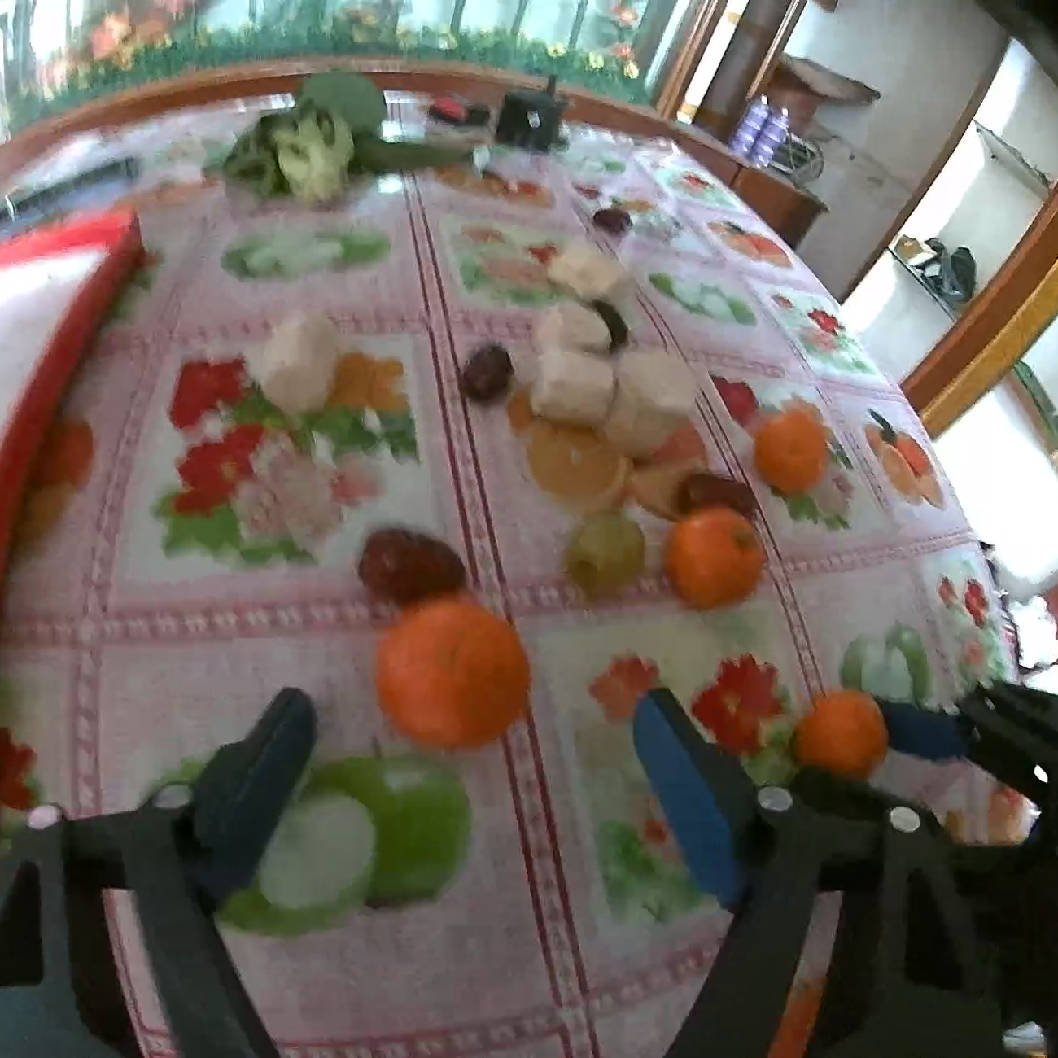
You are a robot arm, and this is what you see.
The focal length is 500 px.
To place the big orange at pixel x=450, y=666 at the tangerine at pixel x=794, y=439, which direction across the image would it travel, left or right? right
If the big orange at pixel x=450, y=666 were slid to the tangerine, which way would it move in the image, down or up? up
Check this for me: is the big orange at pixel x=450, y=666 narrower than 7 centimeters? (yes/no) Yes
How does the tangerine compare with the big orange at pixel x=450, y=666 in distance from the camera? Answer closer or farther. farther
